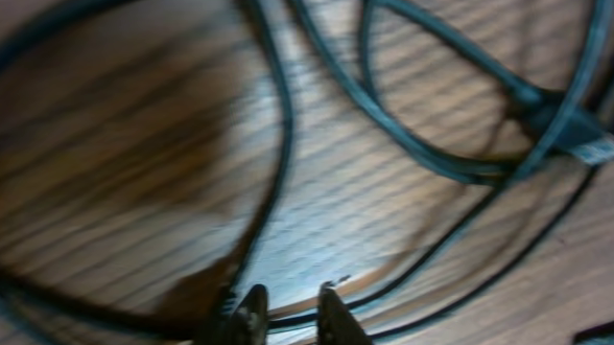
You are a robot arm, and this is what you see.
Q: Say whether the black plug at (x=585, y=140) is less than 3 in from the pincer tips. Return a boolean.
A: False
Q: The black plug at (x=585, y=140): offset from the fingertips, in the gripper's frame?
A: 4.2 in right, 1.3 in up, 1.8 in forward
